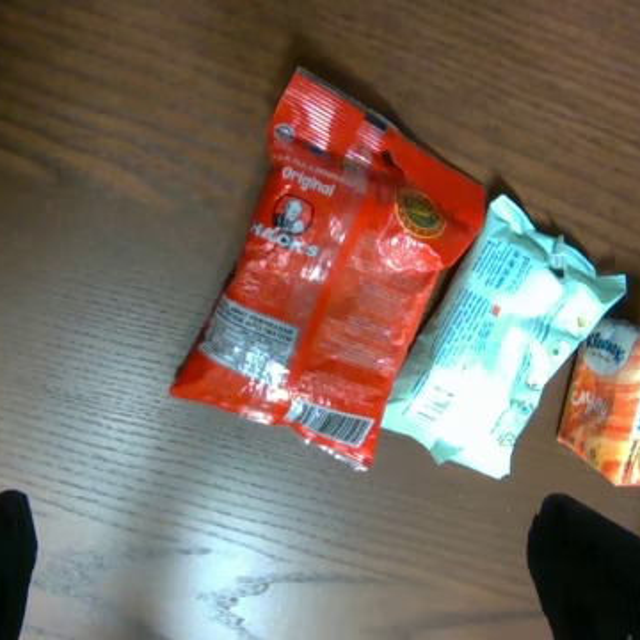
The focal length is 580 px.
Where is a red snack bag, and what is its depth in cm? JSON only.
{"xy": [370, 212], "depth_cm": 25.7}
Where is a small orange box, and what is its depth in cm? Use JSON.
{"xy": [635, 363], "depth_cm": 27.1}
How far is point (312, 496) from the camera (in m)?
0.325
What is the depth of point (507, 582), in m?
0.348
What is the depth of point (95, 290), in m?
0.290
